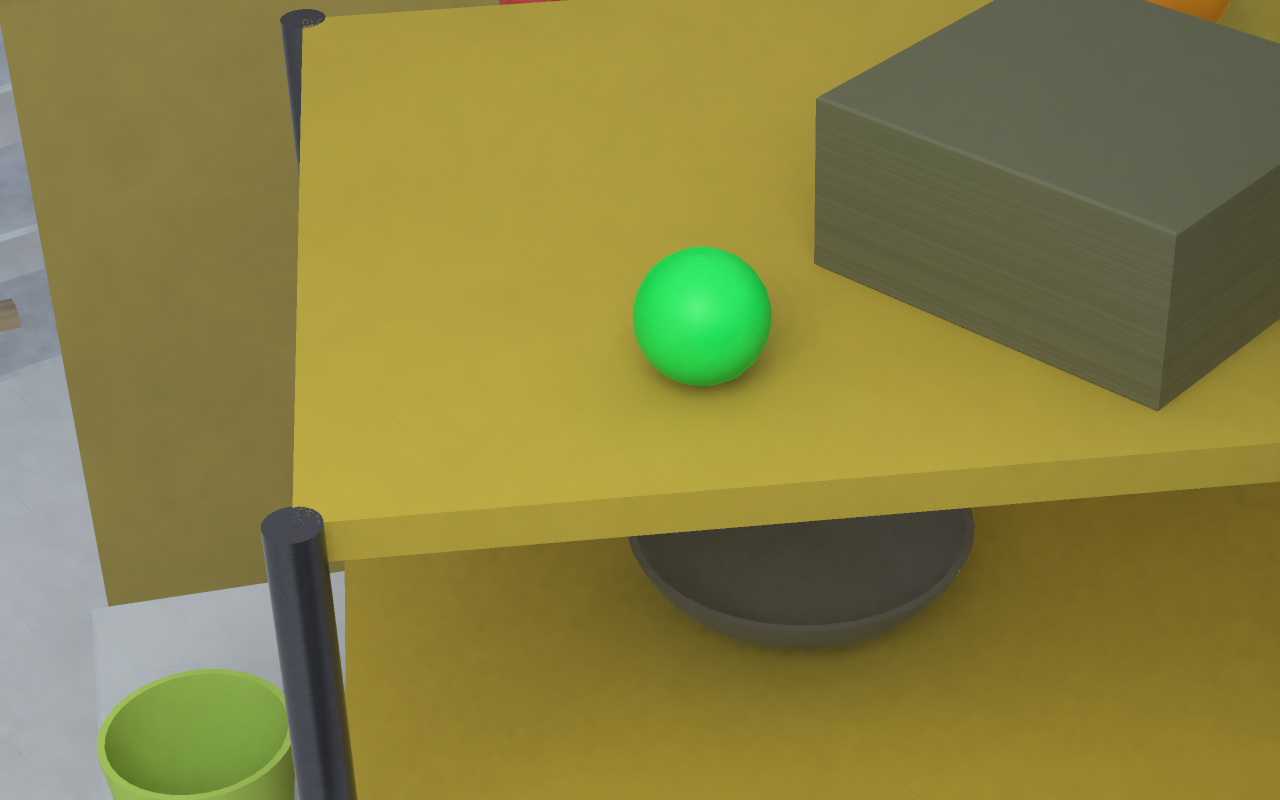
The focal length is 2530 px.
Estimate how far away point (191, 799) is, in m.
0.941
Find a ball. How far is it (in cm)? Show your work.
Location: (702, 316)
Edge pixels: (636, 294), (767, 338)
Apparent size = √((767 - 636)² + (338 - 294)²) = 138 px
True size ≈ 3.9 cm
Depth = focal length · true size / apparent size = 2530 · 3.9 / 138 = 71.5 cm
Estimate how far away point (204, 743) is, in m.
1.015
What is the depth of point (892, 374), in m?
0.731
